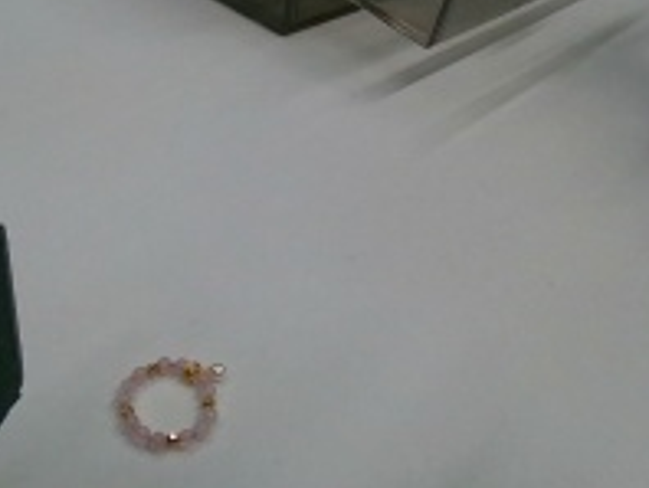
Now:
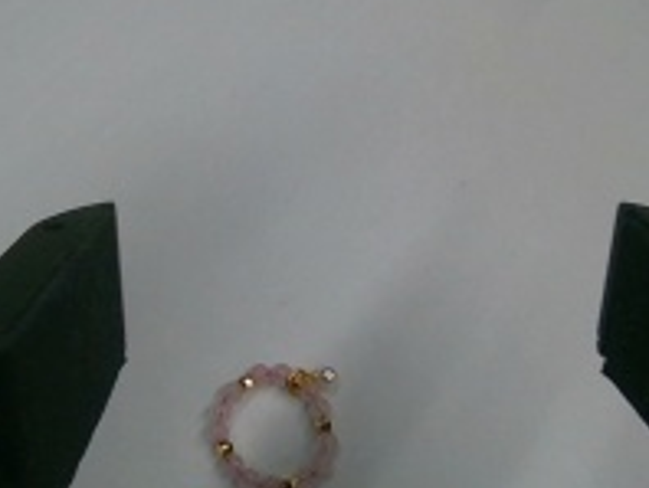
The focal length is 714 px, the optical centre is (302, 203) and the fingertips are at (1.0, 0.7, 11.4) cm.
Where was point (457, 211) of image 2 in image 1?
[346, 274]
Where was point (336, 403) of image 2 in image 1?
[223, 391]
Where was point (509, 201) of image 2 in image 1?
[390, 271]
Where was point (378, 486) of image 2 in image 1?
[249, 451]
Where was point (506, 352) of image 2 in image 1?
[373, 370]
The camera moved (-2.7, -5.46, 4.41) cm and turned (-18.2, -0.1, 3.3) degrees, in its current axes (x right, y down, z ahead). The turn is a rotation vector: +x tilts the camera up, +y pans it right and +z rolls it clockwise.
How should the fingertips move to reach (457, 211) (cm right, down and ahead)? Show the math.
Match in image 1: (346, 274)
Lens distortion: small
With the camera's turn undone = (346, 274) rotated by (18.2, 0.1, -3.3) degrees = (346, 42)
Shift in y = 42 - 211 = -169 px
Pixels from centre = 42 - 203 = -161 px
Depth = (focal length * move down - pixels from centre * move ahead) / shift = (714 * (-5.46) - (-161) * 4.41) / (-169) = (-3898.44 - (-710.01)) / (-169) = -3188.43 / (-169) = 18.9 cm
Right of the camera = (x - centre x) * depth / focal length = (457 - 302) * 18.9 / 714 = 4.1 cm
Down from the camera = (y - centre y) * depth / focal length = (211 - 203) * 18.9 / 714 = 0.2 cm
From the fingertips = (right, down, depth) - fingertips = (4.1, 0.2, 18.9) - (1.0, 0.7, 11.4) = (3.1, -0.5, 7.5) cm
Between the fingers? no
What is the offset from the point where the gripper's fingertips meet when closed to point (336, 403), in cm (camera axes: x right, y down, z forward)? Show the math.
Match in image 1: (223, 391)
Lens distortion: small
With the camera's turn undone = (223, 391) rotated by (18.2, 0.1, -3.3) degrees = (231, 164)
Shift in y = 164 - 403 = -239 px
Pixels from centre = 164 - 203 = -39 px
Depth = (focal length * move down - pixels from centre * move ahead) / shift = (714 * (-5.46) - (-39) * 4.41) / (-239) = (-3898.44 - (-171.99)) / (-239) = -3726.45 / (-239) = 15.6 cm
Right of the camera = (x - centre x) * depth / focal length = (336 - 302) * 15.6 / 714 = 0.7 cm
Down from the camera = (y - centre y) * depth / focal length = (403 - 203) * 15.6 / 714 = 4.4 cm
From the fingertips = (right, down, depth) - fingertips = (0.7, 4.4, 15.6) - (1.0, 0.7, 11.4) = (-0.3, 3.7, 4.2) cm
Between the fingers? no
